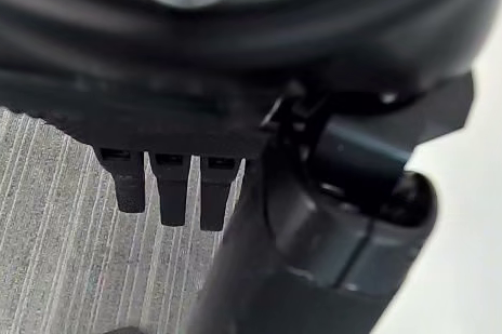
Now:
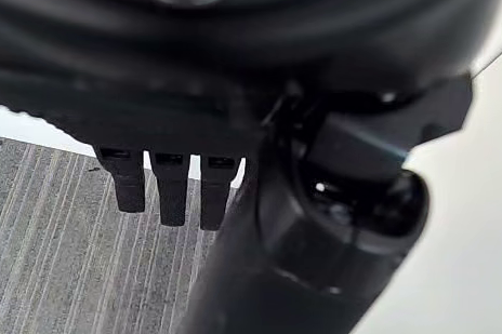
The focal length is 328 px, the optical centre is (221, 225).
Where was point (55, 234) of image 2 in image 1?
[10, 191]
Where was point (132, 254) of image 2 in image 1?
[93, 213]
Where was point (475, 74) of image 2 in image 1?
hidden
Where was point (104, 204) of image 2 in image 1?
[62, 161]
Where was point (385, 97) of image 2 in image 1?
on the gripper
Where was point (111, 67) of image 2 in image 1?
on the gripper
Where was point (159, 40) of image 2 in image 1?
on the gripper
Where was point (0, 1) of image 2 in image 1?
on the gripper
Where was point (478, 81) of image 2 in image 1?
hidden
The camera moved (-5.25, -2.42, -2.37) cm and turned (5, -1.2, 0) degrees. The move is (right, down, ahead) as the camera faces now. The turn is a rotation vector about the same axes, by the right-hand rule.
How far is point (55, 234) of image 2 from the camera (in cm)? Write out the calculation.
Match in image 1: (10, 191)
Lens distortion: small
With the camera's turn undone = (10, 191) rotated by (-5, 1.2, 0) degrees = (21, 220)
Disparity in x = 21 - 55 = -34 px
Pixels from centre = 21 - 221 = -200 px
Depth = (focal length * move right - pixels from centre * move ahead) / disparity = (328 * (-5.25) - (-200) * (-2.37)) / (-34) = (-1722 - 474) / (-34) = -2196 / (-34) = 64.6 cm
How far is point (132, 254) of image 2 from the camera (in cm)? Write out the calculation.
Match in image 1: (93, 213)
Lens distortion: small
With the camera's turn undone = (93, 213) rotated by (-5, 1.2, 0) degrees = (101, 242)
Disparity in x = 101 - 132 = -31 px
Pixels from centre = 101 - 221 = -120 px
Depth = (focal length * move right - pixels from centre * move ahead) / disparity = (328 * (-5.25) - (-120) * (-2.37)) / (-31) = (-1722 - 284.4) / (-31) = -2006.4 / (-31) = 64.7 cm
